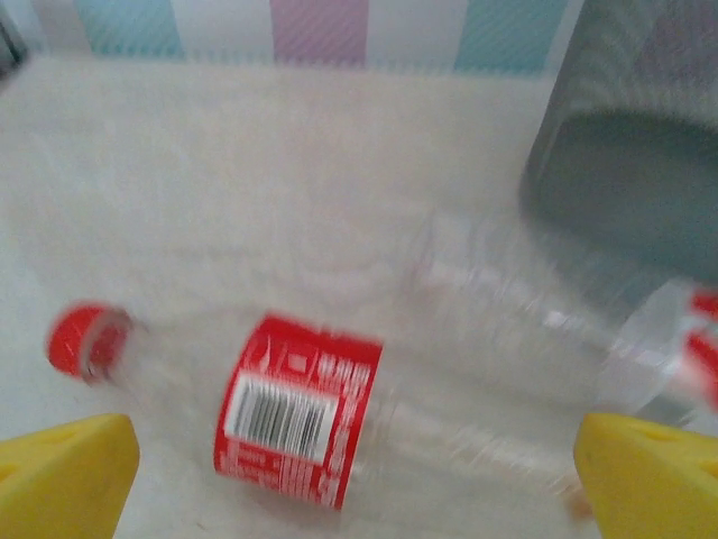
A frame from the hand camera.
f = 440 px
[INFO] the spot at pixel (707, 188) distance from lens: 17 cm
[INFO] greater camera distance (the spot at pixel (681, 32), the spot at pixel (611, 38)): The spot at pixel (611, 38)
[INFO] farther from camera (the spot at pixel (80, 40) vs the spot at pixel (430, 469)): The spot at pixel (80, 40)
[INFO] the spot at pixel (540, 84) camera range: 40 cm
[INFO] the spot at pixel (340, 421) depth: 14 cm
